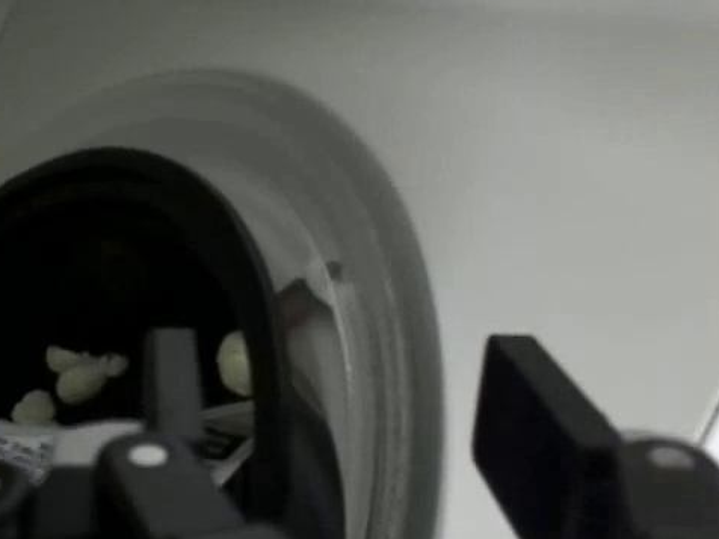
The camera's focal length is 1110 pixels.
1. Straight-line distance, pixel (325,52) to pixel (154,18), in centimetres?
I get 8.8 centimetres.
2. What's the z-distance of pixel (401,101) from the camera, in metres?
0.288 metres, roughly.
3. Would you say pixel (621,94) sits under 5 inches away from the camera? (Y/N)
N
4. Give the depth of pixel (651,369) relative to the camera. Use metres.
It's 0.226 metres away.
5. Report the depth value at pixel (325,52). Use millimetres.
Looks like 311 millimetres.
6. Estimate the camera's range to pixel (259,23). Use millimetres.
It's 334 millimetres away.
